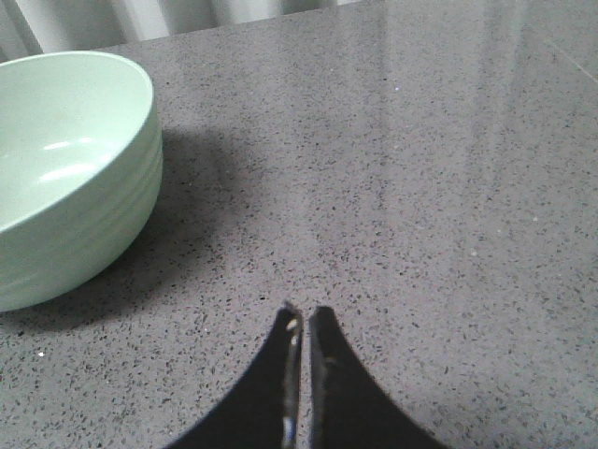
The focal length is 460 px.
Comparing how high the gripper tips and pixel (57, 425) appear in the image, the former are higher.
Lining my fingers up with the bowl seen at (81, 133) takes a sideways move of 16.9 cm to the left.
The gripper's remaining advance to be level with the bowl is 26.2 cm.
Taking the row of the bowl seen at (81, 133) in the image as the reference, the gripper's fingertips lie below it.
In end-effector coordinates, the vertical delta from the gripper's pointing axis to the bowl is 0.4 cm up.
